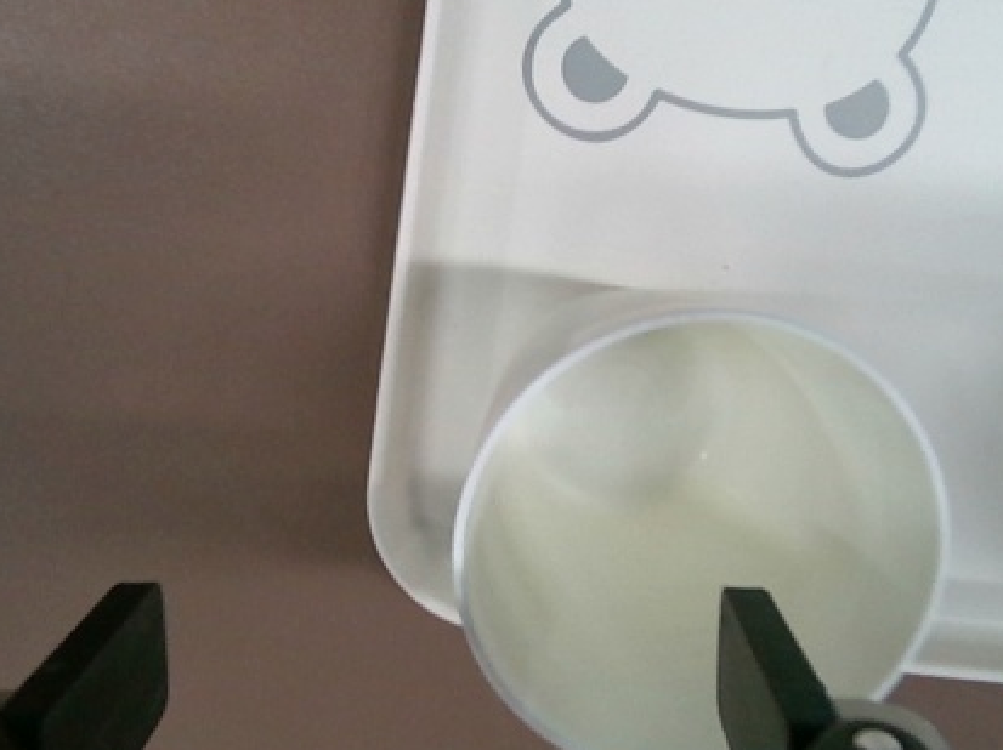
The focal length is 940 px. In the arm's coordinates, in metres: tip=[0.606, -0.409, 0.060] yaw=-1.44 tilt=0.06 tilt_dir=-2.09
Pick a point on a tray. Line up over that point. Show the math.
Tray: at (846, 6)
Going straight down, the gripper lands at: (445, 513)
Offset right in the image: about 0.094 m
Offset up in the image: about 0.116 m
Image right, in the arm's axes = (cos(yaw), sin(yaw)) = (cos(-1.44), sin(-1.44)) = (0.130, -0.991)
Image up, in the arm's axes = (-sin(yaw), cos(yaw)) = (0.991, 0.130)
Move = offset right * image right + offset up * image up = 0.094 * (0.130, -0.991) + 0.116 * (0.991, 0.130) = (0.127, -0.078) m
Goal = tip + move = (0.606, -0.409) + (0.127, -0.078) = (0.733, -0.487) m
Length of the move = sqrt(0.127^2 + (-0.078)^2) = 0.149 m
Already lined up (within 0.02 m)? 0.149 >= 0.02, so no
